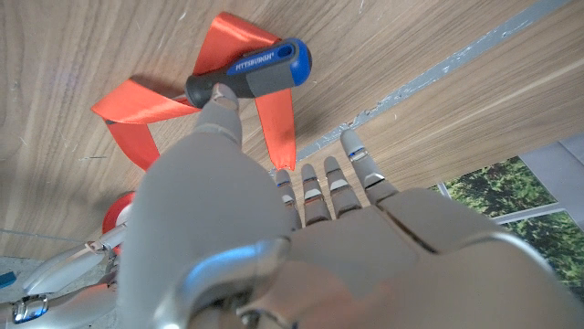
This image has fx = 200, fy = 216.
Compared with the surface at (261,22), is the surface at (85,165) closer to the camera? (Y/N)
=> N
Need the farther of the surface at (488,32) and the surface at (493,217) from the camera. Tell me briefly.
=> The surface at (493,217) is deeper.
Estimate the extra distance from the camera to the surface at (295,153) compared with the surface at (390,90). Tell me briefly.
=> By about 6.6cm.
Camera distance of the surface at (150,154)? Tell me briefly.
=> The surface at (150,154) sits about 26.2cm away.
